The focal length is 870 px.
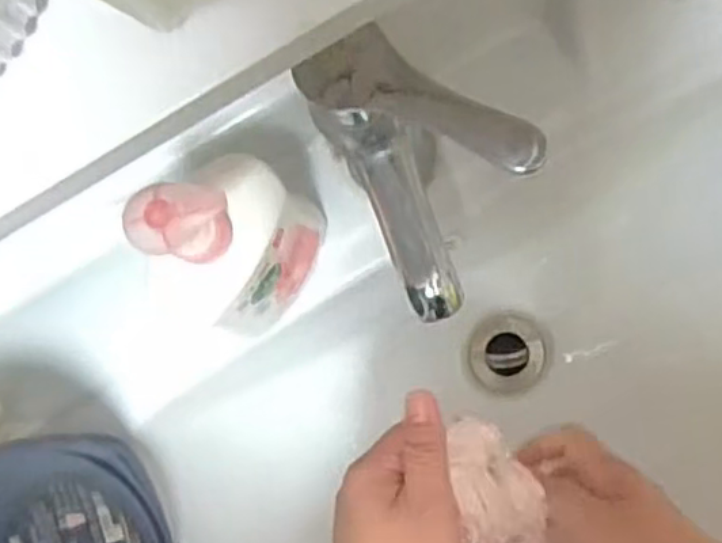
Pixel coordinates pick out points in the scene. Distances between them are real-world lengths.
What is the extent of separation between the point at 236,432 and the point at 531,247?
0.807ft

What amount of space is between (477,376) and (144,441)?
257mm

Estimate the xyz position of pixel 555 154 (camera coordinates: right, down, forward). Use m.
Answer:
(0.131, -0.078, 0.577)

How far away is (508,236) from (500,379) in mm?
125

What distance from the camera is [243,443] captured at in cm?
61.3

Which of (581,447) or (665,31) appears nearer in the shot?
(581,447)

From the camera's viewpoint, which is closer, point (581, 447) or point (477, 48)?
point (581, 447)

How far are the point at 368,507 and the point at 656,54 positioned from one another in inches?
13.13

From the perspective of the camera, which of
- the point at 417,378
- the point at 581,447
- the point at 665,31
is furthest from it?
the point at 417,378

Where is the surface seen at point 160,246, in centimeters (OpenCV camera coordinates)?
(-8.7, -1.1, 39.1)

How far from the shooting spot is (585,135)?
0.57 m

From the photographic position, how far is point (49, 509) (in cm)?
44.1

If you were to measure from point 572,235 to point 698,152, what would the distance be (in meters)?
0.10

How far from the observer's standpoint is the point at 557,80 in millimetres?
552

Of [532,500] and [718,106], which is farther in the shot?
[718,106]

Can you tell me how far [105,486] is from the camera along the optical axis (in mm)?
501

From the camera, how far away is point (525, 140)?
359mm

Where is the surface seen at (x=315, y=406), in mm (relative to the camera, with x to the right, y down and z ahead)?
(-33, 100, 643)

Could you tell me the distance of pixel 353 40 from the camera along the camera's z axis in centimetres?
37.2

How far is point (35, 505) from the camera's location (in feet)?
1.42

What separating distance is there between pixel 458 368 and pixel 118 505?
0.29 metres

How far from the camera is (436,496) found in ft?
1.38

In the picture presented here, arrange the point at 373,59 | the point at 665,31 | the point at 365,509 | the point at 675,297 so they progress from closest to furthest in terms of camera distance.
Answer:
the point at 373,59 < the point at 365,509 < the point at 665,31 < the point at 675,297
